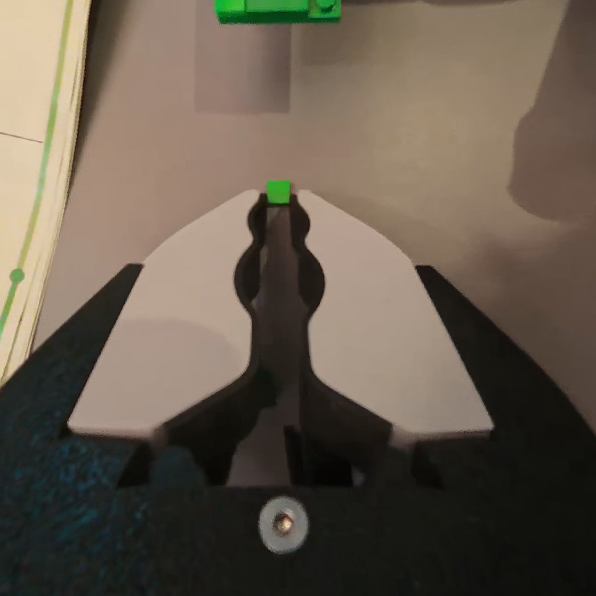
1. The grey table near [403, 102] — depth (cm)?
14.1 cm
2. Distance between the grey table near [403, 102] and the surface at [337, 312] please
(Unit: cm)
9.5 cm
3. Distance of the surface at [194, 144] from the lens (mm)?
140 mm
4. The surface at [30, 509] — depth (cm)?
5.8 cm
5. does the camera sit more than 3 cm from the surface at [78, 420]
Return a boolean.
true
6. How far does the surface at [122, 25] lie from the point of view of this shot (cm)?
13.5 cm
